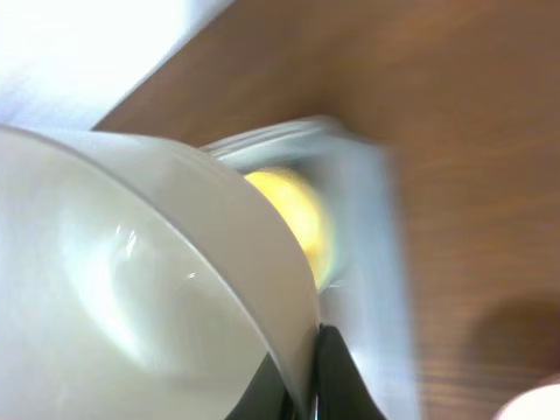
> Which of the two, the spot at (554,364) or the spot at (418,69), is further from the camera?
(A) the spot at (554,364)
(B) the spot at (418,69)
(B) the spot at (418,69)
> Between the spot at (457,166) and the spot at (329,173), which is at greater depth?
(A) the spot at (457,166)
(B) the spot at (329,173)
(B) the spot at (329,173)
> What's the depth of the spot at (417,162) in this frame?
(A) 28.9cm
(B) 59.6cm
(A) 28.9cm
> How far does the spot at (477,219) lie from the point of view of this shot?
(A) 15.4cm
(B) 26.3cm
(B) 26.3cm
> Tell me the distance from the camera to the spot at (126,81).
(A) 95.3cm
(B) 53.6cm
(B) 53.6cm
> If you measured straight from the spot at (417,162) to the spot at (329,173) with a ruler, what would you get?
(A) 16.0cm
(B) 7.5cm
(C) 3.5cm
(B) 7.5cm
